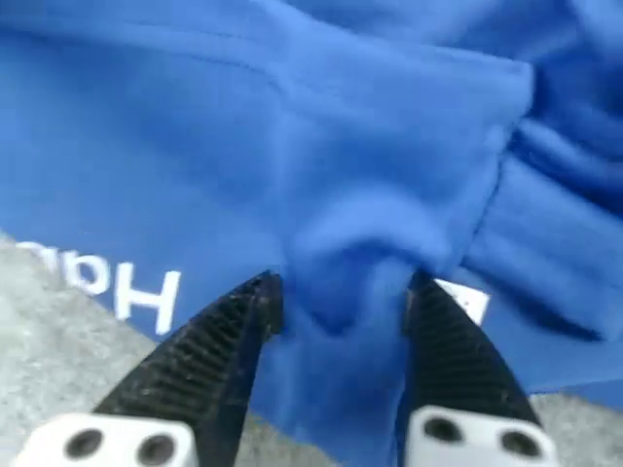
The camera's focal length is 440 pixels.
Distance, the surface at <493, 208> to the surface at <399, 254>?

About 29 mm apart.

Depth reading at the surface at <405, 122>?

122 mm.

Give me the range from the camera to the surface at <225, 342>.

102 mm from the camera.

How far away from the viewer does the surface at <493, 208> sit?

Maybe 124 mm.

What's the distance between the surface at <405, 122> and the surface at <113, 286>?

105 mm

